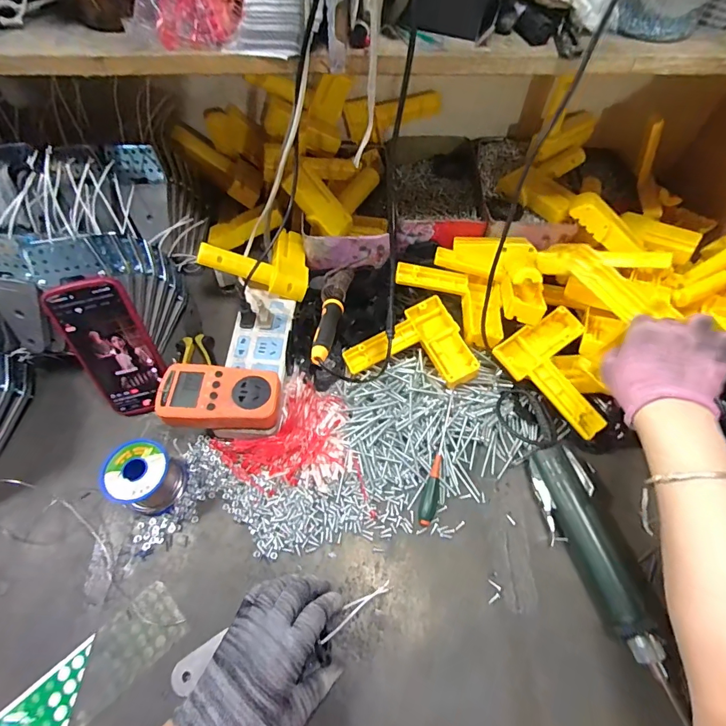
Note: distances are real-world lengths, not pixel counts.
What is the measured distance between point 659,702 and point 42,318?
72.6 centimetres

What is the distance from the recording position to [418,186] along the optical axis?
687mm

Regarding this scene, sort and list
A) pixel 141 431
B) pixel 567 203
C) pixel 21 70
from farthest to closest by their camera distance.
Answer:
pixel 567 203 → pixel 141 431 → pixel 21 70

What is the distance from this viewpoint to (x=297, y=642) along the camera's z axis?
0.34 metres

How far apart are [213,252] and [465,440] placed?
39.7 centimetres

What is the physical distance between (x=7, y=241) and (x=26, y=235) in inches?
0.94

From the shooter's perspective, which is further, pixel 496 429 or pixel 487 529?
pixel 496 429

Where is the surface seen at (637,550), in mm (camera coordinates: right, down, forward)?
(289, 197, 432)

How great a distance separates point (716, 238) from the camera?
0.64 m

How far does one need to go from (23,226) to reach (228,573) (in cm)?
43.1

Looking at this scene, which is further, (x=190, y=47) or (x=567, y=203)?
(x=567, y=203)

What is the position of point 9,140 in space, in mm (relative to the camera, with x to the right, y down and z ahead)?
(-437, -275, 508)

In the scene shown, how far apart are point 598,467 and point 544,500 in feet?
0.32

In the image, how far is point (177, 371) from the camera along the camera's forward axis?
46.5 cm

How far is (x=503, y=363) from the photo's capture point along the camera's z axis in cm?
50.0

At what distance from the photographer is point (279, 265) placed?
567 millimetres

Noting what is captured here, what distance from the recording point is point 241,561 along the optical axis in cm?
43.5

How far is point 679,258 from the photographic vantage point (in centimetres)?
57.3

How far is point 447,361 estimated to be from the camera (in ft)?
1.67

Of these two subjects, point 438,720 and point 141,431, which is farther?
point 141,431

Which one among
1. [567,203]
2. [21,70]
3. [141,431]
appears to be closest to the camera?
[21,70]

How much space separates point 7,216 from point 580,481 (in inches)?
26.06

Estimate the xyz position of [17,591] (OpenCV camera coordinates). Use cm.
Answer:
(-36.1, 23.9, 43.0)
